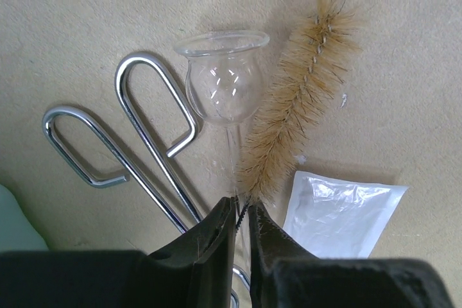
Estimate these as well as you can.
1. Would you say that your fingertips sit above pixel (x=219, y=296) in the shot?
yes
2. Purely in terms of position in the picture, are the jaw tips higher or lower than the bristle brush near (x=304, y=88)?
lower
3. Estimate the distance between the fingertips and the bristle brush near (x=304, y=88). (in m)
0.067 m
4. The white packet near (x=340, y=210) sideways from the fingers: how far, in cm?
right by 5.6 cm
